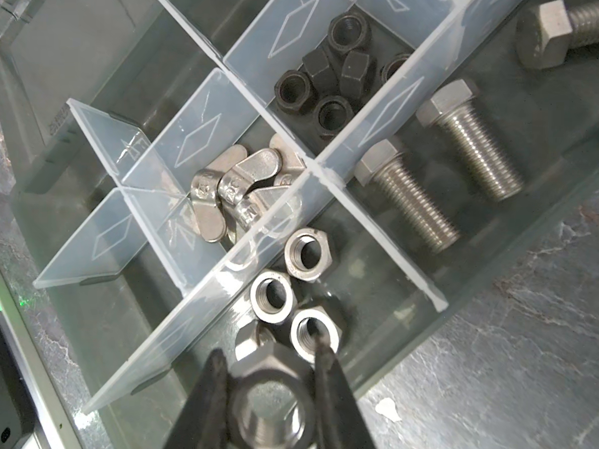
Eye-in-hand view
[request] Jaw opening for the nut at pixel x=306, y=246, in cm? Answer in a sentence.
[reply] The width across the nut at pixel x=306, y=246 works out to 2.4 cm.
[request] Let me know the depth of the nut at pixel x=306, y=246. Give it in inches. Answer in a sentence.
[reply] Measured from the camera, the nut at pixel x=306, y=246 is 7.0 in away.
